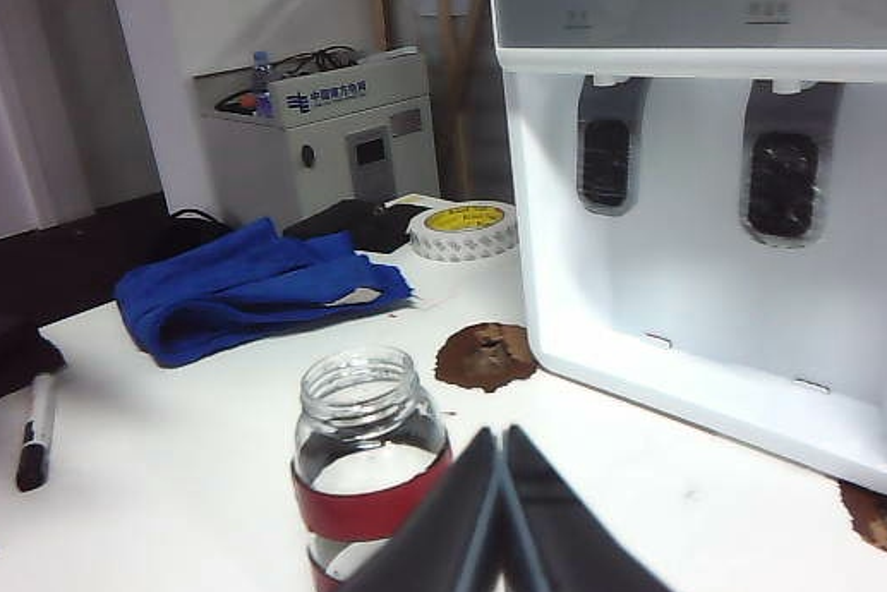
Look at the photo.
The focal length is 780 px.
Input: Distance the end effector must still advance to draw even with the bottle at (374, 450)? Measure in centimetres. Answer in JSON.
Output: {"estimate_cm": 13.8}
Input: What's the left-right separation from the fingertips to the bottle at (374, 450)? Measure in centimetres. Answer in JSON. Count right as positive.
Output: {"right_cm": -3.4}
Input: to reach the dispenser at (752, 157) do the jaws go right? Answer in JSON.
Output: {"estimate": true}
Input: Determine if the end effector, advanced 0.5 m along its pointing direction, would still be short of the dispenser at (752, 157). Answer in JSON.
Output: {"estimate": false}
